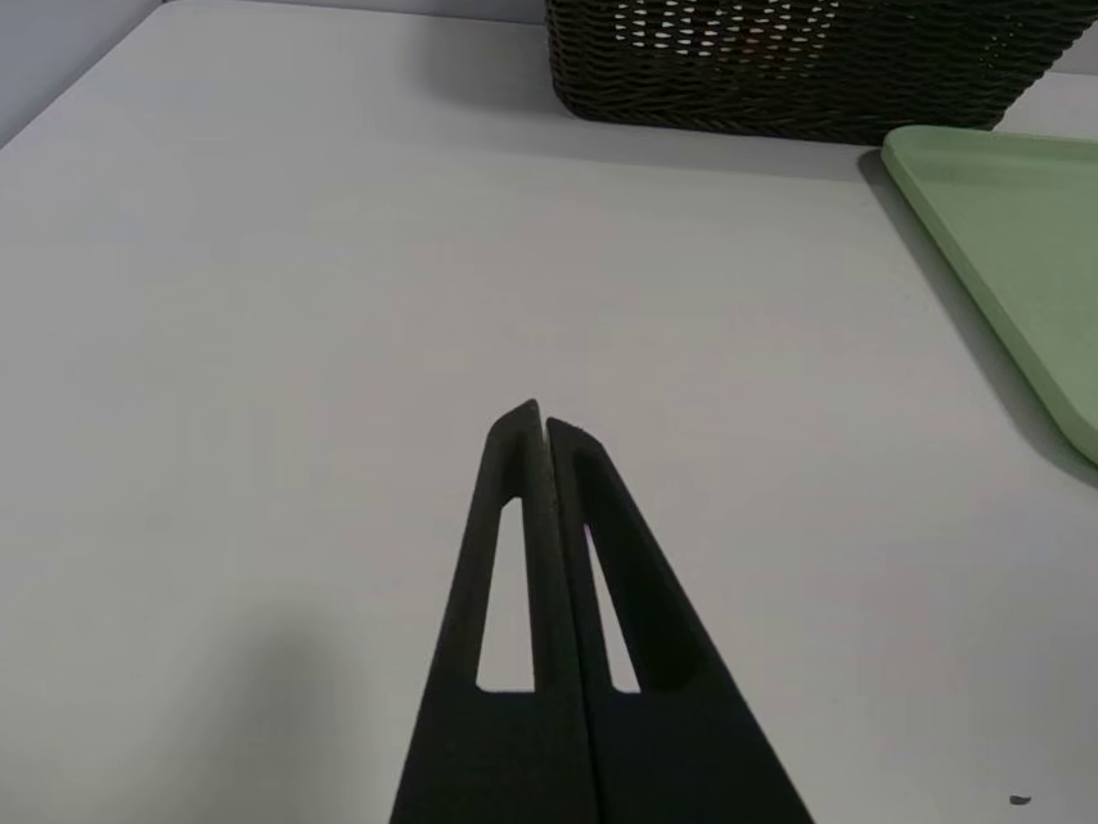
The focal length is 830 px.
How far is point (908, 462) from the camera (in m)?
0.263
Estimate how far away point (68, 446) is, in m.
0.247
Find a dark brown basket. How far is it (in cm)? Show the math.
Location: (826, 68)
Edge pixels: (553, 70), (1045, 70)
Apparent size = 1045 - 553 = 492 px
Physical size ≈ 23.9 cm
Depth = focal length × physical size / apparent size = 830 × 23.9 / 492 = 40.3 cm
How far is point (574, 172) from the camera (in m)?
0.399
